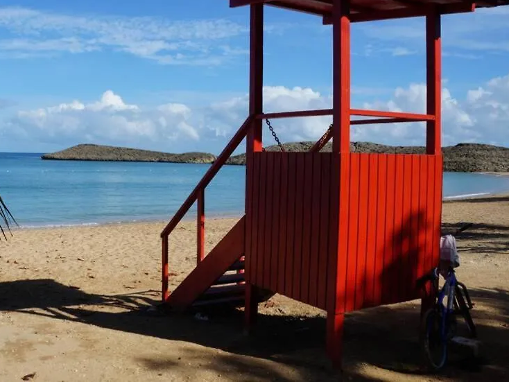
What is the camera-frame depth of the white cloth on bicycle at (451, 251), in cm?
567.6
